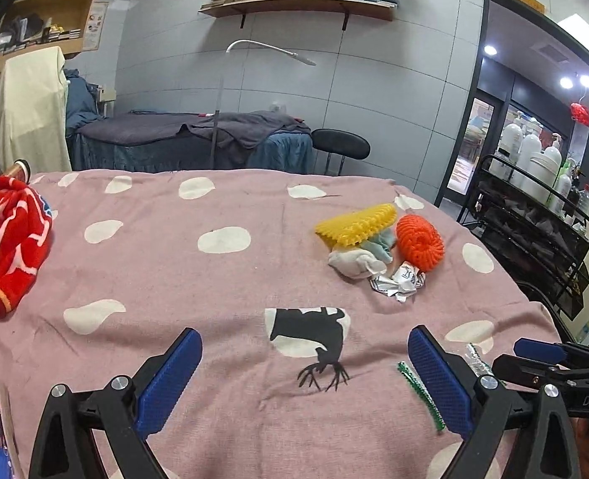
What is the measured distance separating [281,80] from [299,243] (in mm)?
1411

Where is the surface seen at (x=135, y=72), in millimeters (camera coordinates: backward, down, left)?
(-1724, -1611, 1524)

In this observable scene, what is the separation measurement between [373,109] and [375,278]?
4.075 feet

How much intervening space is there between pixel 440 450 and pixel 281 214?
346 mm

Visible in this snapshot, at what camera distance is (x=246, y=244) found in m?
0.317

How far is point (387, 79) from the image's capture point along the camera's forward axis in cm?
111.8

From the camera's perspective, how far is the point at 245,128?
89.5 centimetres

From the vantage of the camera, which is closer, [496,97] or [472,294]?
[472,294]

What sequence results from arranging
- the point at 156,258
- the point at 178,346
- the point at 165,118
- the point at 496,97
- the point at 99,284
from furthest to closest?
the point at 496,97, the point at 165,118, the point at 156,258, the point at 99,284, the point at 178,346

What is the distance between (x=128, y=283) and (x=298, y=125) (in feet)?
3.767

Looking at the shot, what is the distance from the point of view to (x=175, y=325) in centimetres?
17.9

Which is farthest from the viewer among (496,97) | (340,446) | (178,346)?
(496,97)

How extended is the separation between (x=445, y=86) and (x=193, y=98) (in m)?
1.677

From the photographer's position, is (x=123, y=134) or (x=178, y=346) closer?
(x=178, y=346)

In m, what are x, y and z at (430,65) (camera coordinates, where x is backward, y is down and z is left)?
(-0.981, -0.930, -0.691)

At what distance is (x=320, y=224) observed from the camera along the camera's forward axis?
0.352 m

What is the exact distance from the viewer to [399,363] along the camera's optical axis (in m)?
0.178

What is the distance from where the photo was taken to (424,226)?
1.050 feet

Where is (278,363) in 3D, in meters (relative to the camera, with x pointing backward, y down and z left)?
(-0.173, 0.090, 0.012)

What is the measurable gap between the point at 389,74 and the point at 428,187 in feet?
2.176

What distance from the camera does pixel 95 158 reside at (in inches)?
47.06

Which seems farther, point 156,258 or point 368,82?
point 368,82

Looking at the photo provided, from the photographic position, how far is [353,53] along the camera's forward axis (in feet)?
3.670
